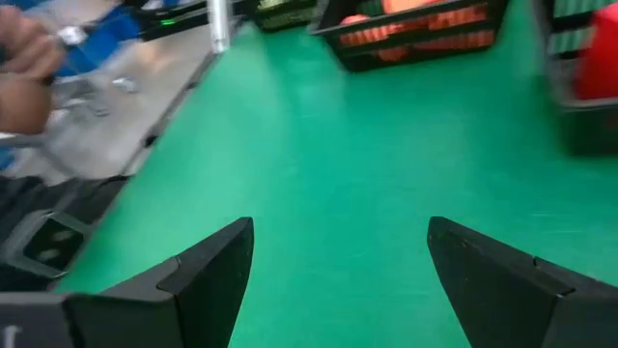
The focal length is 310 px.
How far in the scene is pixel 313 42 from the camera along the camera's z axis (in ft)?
1.134

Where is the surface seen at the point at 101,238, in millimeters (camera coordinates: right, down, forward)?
(-185, 55, 276)

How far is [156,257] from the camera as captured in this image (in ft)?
0.777

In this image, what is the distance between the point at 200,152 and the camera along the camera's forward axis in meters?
0.299

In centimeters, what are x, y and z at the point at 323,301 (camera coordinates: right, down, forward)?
(0.7, 6.8, 17.0)

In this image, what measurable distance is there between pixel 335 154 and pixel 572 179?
0.139 m

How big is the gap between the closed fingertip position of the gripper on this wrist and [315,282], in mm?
81

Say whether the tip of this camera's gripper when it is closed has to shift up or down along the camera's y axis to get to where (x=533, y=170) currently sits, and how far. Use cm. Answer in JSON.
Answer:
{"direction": "up", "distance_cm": 2.1}

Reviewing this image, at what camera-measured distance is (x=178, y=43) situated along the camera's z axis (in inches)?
117.24

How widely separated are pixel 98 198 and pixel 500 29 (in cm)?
36.6

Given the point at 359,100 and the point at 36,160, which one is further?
the point at 36,160

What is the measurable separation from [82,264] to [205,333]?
0.262m

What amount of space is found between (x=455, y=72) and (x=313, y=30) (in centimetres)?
11.5

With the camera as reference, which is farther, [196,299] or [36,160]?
[36,160]

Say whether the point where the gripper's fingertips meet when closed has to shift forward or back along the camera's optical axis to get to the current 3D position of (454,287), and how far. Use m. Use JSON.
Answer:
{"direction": "back", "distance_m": 0.019}

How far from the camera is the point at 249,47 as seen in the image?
397 millimetres

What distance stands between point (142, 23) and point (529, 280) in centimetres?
69.1

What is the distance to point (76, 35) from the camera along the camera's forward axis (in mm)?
2172

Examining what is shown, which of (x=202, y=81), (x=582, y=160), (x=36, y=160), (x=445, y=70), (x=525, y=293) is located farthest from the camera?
(x=36, y=160)

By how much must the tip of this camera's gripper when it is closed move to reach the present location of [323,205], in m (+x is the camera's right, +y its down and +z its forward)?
(-0.002, 0.001, 0.100)

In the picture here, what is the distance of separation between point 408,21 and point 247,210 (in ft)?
0.596

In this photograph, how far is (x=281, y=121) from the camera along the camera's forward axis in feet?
0.922

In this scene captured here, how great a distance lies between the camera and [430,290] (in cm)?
15.3

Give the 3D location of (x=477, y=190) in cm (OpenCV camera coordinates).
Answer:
(9.4, 0.8, 17.5)

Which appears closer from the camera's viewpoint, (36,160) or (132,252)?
(132,252)

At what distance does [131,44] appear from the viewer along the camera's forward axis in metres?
2.814

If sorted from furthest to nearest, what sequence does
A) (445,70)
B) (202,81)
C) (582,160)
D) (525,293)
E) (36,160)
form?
(36,160) → (202,81) → (445,70) → (582,160) → (525,293)
